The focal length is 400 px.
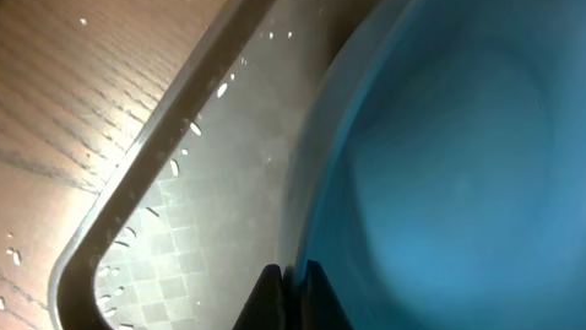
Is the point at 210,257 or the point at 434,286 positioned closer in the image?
the point at 434,286

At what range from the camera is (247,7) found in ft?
0.56

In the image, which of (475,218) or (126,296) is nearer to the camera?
(475,218)

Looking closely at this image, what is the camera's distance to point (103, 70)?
0.17m

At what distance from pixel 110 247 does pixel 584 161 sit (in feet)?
0.67

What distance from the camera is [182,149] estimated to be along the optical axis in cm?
18.4

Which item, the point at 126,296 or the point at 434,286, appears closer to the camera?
the point at 434,286

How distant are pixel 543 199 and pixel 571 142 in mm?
22

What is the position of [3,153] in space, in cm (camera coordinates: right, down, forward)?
(-13.3, -0.5, 17.8)

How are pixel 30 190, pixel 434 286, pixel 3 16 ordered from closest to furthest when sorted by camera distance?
pixel 434 286
pixel 3 16
pixel 30 190

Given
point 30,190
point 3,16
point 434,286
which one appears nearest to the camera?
point 434,286

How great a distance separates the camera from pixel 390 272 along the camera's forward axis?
131mm

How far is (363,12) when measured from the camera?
175 mm

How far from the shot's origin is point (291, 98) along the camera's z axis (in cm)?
18.2

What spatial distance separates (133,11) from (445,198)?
0.481 feet

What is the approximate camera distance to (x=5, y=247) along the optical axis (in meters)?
0.19

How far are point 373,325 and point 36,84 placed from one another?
0.557 feet

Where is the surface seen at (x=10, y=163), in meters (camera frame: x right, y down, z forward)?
(-0.131, -0.001, 0.180)

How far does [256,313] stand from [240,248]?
13.0 cm

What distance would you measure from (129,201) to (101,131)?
35 millimetres

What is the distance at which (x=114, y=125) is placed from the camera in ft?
0.59

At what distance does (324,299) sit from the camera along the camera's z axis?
0.260 feet

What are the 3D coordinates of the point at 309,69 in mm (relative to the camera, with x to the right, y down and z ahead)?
(7, -44, 180)
